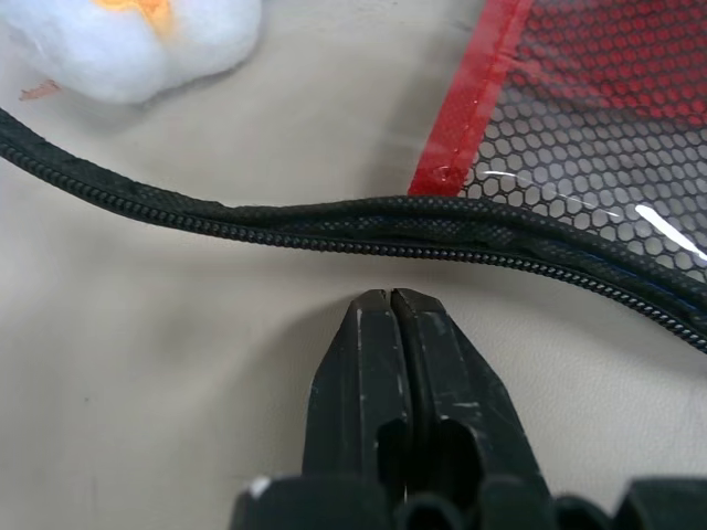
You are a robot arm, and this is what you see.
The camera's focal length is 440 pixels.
<question>distance camera pixel (54, 152)
Use a full sentence.</question>
<answer>The distance from the camera to pixel (54, 152) comes out to 8.6 centimeters.</answer>
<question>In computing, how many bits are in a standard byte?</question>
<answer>Eight</answer>
<question>What depth does the camera see the case at (573, 122) at? Use a full sentence.</question>
<answer>From the lens, the case at (573, 122) is about 10.3 centimeters away.</answer>
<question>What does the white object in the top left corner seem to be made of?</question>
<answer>It seems to be made of soft, fluffy plush fabric.</answer>
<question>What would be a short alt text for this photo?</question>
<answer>Black gripper facing a zippered mesh pouch</answer>
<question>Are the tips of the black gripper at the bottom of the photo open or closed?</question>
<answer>Closed</answer>
<question>So how far away from us is pixel (690, 317) in this picture? Tell me briefly.</question>
<answer>Pixel (690, 317) has a depth from the camera of 8.5 centimeters.</answer>
